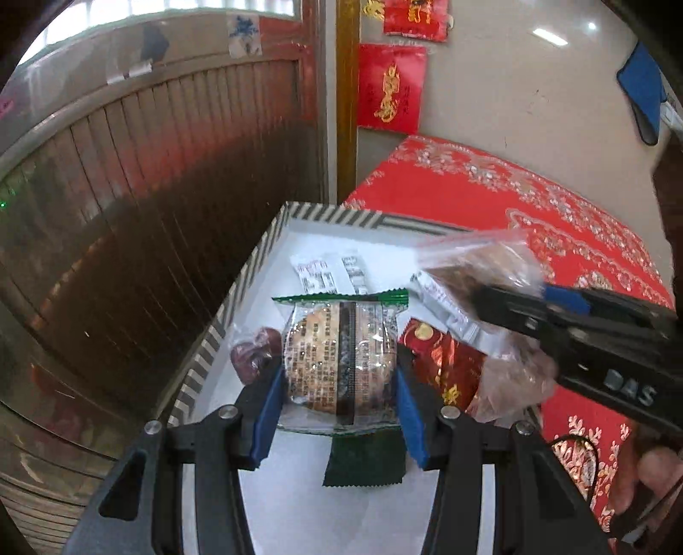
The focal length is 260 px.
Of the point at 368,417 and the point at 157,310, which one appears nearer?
the point at 368,417

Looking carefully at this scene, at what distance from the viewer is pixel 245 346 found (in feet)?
0.471

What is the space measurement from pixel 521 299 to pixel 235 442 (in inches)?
5.10

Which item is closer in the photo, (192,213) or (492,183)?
(192,213)

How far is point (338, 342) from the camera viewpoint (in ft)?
0.351

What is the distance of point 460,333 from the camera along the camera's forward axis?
18.7 cm

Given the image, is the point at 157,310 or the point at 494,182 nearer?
the point at 157,310

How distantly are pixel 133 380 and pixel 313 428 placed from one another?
1.122 ft

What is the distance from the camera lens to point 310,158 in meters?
0.600

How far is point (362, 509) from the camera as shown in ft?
0.382

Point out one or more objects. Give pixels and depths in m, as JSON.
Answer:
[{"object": "wrapped cake", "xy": [342, 363], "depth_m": 0.103}]

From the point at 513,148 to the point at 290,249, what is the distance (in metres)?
0.666

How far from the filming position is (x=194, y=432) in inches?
2.67

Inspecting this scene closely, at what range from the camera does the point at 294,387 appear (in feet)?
0.336

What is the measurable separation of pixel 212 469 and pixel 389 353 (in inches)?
3.15

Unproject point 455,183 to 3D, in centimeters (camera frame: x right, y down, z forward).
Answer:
(19.8, -18.5, 38.1)

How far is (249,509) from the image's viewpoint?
113 millimetres

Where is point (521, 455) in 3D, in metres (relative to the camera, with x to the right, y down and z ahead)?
(0.052, 0.046, 0.050)
